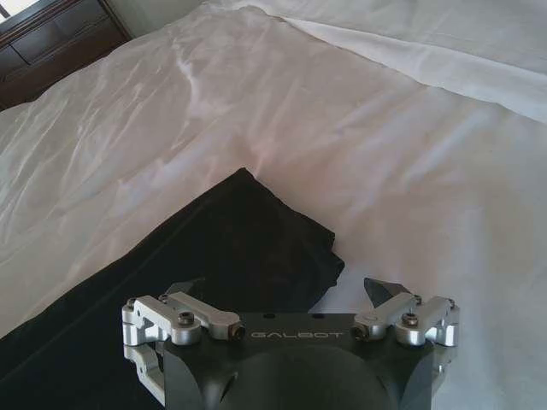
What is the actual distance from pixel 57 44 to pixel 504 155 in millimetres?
3108

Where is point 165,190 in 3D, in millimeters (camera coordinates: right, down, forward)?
(-133, -23, 425)

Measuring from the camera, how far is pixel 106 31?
8.355ft

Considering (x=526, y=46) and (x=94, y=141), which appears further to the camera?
(x=94, y=141)

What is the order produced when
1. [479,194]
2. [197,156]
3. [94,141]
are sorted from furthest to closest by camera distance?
[94,141], [197,156], [479,194]

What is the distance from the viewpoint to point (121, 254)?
36.8 cm

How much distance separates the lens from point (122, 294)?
11.37 inches

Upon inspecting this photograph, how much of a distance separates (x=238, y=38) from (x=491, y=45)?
0.55 meters

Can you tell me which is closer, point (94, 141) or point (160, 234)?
point (160, 234)

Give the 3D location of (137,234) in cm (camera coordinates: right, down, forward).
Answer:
(-15.2, 3.0, 38.3)

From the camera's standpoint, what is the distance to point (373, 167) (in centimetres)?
29.8

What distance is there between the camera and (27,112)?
1.24 m

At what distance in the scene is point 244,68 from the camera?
1.908ft

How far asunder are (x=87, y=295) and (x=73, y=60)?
293.6 centimetres

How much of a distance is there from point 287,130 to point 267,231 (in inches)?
6.13

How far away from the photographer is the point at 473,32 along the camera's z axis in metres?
0.29

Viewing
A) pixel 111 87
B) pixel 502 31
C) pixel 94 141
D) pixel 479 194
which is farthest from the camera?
pixel 111 87

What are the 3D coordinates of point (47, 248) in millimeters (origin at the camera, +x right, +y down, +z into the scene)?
(-287, 53, 428)

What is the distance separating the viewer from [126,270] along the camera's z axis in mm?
302

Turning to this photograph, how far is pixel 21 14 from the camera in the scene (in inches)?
104.84

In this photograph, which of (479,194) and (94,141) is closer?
(479,194)

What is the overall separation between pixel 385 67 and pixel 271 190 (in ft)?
0.68

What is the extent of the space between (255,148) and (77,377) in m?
0.28
